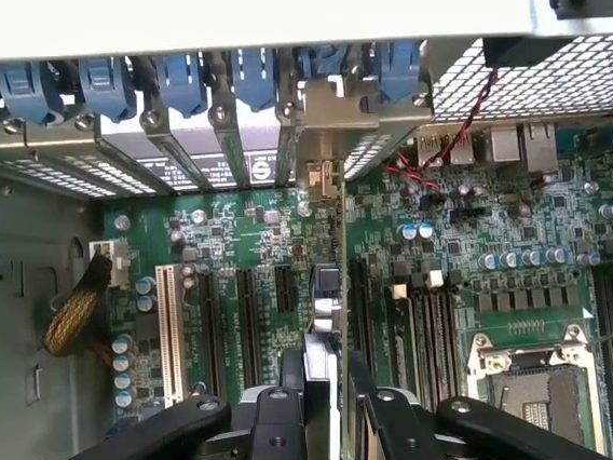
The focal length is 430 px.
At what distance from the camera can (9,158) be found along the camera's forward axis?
12.9cm

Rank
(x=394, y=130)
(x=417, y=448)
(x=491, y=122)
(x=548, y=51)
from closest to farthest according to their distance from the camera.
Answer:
1. (x=417, y=448)
2. (x=548, y=51)
3. (x=394, y=130)
4. (x=491, y=122)

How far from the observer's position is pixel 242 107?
12.6cm

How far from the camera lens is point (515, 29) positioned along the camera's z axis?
0.303 feet

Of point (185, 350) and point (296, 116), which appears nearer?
point (296, 116)

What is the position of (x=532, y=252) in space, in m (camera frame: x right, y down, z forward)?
(0.125, 0.012, 0.239)

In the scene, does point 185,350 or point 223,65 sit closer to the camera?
point 223,65

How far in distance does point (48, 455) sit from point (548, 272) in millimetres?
266

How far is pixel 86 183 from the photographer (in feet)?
0.587

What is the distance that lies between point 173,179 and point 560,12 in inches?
6.13

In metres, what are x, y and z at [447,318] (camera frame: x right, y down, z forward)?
(0.078, 0.049, 0.238)

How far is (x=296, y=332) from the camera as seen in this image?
232 mm

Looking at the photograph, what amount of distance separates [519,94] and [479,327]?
0.128 metres

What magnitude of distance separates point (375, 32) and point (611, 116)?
0.647 feet

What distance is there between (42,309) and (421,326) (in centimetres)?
18.6

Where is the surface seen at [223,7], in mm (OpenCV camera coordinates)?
(-17, -46, 86)

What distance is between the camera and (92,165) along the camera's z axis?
0.497ft

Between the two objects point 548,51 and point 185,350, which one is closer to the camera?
point 548,51

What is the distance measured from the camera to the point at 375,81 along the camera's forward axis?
128 mm

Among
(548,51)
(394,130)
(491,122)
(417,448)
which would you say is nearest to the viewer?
(417,448)

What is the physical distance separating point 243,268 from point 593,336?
0.204 meters

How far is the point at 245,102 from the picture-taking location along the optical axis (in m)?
0.121

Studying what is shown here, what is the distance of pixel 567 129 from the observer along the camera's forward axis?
0.240 meters
